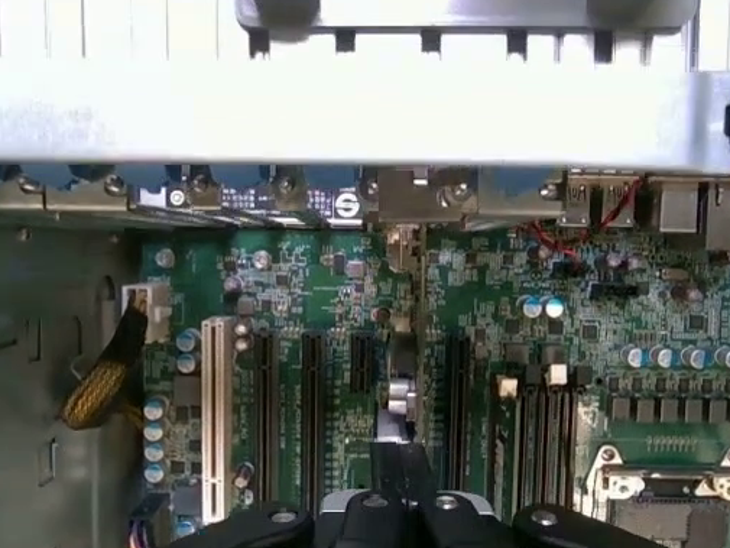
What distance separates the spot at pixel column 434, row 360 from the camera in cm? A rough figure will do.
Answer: 25 centimeters
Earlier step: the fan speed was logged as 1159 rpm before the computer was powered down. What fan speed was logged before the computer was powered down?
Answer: 1159 rpm
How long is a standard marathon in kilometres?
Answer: About 42.2 kilometres
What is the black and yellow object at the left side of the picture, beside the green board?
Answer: It is a bundle of cables in a braided sleeve, plugged into a white connector.
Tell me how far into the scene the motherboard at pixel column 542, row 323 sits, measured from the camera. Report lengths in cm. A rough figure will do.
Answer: 25 centimeters
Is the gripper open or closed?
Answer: It looks closed.
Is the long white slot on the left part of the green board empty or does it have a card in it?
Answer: The long white slot is empty.
